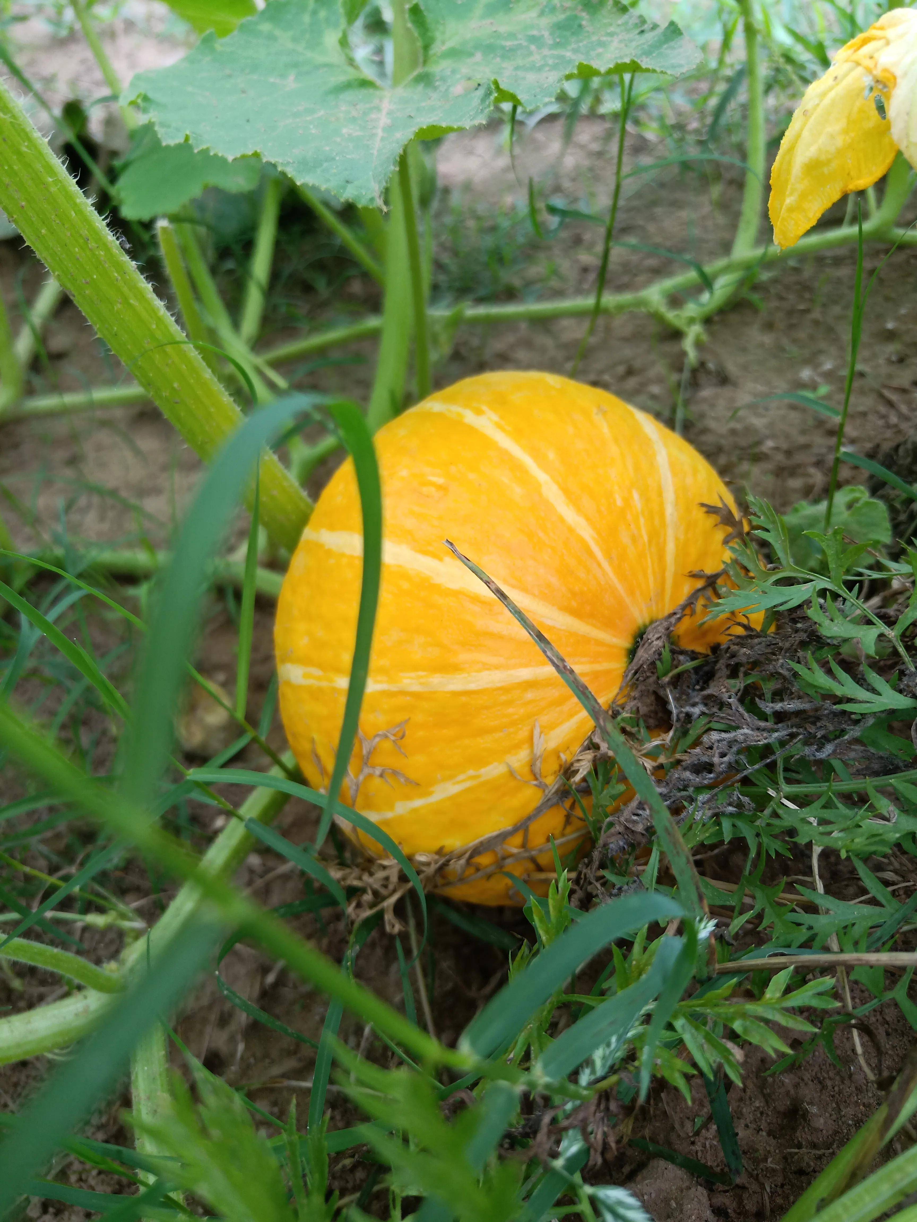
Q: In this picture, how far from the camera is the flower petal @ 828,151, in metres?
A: 0.48 m from the camera.
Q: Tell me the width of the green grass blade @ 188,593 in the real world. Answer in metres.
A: Roughly 0.01 m.
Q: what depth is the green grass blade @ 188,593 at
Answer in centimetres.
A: That's 30 cm.
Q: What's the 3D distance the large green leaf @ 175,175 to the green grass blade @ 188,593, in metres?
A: Close to 0.56 m.
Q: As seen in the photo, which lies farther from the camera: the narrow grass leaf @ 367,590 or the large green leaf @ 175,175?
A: Probably the large green leaf.
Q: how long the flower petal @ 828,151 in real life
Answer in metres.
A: Maybe 0.08 m.
